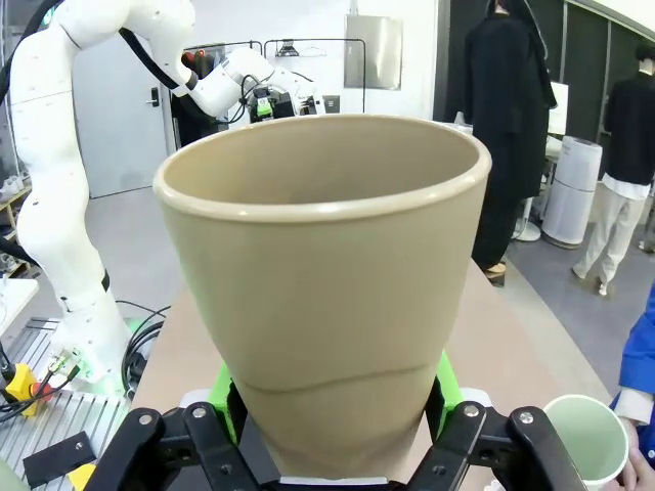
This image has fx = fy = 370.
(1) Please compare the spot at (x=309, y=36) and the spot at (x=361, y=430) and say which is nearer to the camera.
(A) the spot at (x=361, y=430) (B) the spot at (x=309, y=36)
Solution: (A)
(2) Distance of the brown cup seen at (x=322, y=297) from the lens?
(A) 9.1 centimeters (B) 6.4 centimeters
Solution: (B)
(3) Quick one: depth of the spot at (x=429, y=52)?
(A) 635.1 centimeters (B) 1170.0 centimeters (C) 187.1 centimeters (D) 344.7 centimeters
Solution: (D)
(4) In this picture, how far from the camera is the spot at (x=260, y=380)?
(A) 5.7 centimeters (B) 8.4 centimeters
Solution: (B)
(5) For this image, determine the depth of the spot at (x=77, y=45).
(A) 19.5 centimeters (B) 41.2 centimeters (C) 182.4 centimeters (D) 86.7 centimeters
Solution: (B)
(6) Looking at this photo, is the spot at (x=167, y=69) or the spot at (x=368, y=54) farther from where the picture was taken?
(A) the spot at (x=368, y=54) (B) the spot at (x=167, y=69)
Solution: (A)
